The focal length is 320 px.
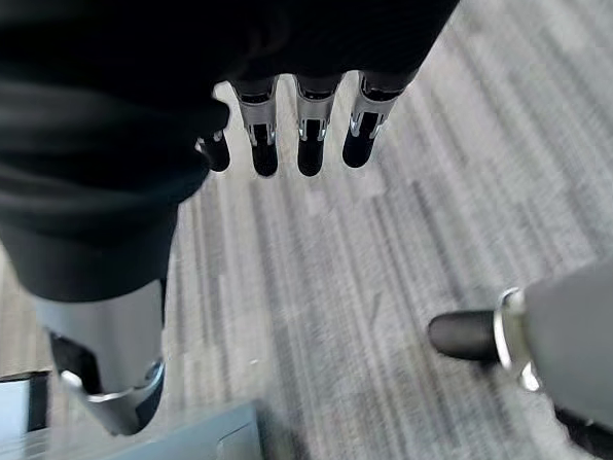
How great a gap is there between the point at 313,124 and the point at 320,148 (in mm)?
23

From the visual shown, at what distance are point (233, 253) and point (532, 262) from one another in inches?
19.39

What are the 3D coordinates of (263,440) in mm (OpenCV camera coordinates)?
(-70, 345, 513)

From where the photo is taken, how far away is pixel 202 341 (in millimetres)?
591

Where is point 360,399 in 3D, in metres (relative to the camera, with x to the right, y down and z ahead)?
(0.083, 0.264, 0.501)

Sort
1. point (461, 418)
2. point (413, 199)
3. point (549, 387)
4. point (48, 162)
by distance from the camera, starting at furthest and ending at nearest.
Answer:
point (413, 199) > point (461, 418) > point (549, 387) > point (48, 162)

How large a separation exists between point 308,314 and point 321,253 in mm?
110

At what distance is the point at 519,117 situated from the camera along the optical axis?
1.916ft

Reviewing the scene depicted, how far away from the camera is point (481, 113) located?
1.980ft

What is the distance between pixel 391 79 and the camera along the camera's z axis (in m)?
0.111

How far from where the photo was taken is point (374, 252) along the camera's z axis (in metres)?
0.564

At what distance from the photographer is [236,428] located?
0.453 metres

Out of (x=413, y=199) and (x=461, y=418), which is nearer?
(x=461, y=418)

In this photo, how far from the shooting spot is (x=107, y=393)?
73 millimetres

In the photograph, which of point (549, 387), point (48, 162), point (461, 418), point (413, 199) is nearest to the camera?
point (48, 162)

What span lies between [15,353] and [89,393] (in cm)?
92.8

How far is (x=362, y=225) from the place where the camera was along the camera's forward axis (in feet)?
1.915

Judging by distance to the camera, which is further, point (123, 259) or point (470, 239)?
point (470, 239)

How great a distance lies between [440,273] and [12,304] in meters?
0.989

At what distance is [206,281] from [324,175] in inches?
12.28

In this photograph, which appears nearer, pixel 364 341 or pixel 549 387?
pixel 549 387

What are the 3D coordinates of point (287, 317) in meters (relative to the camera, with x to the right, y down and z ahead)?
(-0.034, 0.155, 0.565)

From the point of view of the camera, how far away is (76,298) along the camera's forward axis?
58mm
